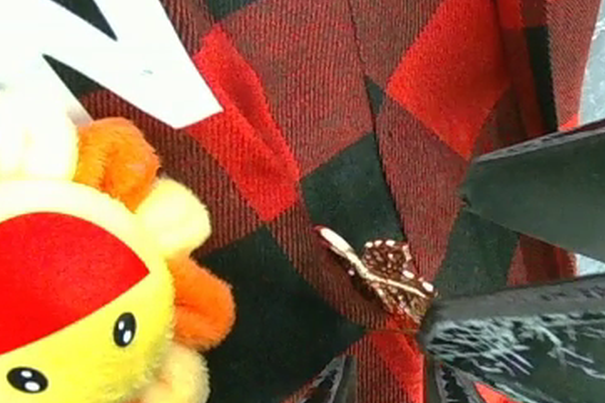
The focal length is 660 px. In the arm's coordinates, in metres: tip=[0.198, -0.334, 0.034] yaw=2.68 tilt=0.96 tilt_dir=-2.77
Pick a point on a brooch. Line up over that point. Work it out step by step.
Brooch: at (390, 276)
Spot straight below the gripper: (346, 357)
Error right in the image: about 0.012 m
Error up in the image: about 0.018 m
Image right, in the arm's axes = (cos(yaw), sin(yaw)) = (cos(2.68), sin(2.68)) = (-0.895, 0.445)
Image up, in the arm's axes = (-sin(yaw), cos(yaw)) = (-0.445, -0.895)
Move = error right * image right + error up * image up = 0.012 * (-0.895, 0.445) + 0.018 * (-0.445, -0.895) = (-0.019, -0.011) m
Goal = tip + move = (0.198, -0.334) + (-0.019, -0.011) = (0.179, -0.345) m
Length of the move = sqrt((-0.019)^2 + (-0.011)^2) = 0.022 m
Lined up to begin with (within 0.02 m)? 0.022 >= 0.02, so no
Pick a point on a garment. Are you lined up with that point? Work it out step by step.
Garment: at (268, 71)
Spot straight below the gripper: (346, 357)
Error right in the image: about -0.017 m
Error up in the image: about 0.065 m
Image right, in the arm's axes = (cos(yaw), sin(yaw)) = (cos(2.68), sin(2.68)) = (-0.895, 0.445)
Image up, in the arm's axes = (-sin(yaw), cos(yaw)) = (-0.445, -0.895)
Move = error right * image right + error up * image up = -0.017 * (-0.895, 0.445) + 0.065 * (-0.445, -0.895) = (-0.014, -0.066) m
Goal = tip + move = (0.198, -0.334) + (-0.014, -0.066) = (0.184, -0.400) m
Length of the move = sqrt((-0.014)^2 + (-0.066)^2) = 0.067 m
Lined up (within 0.02 m)? 0.067 >= 0.02, so no
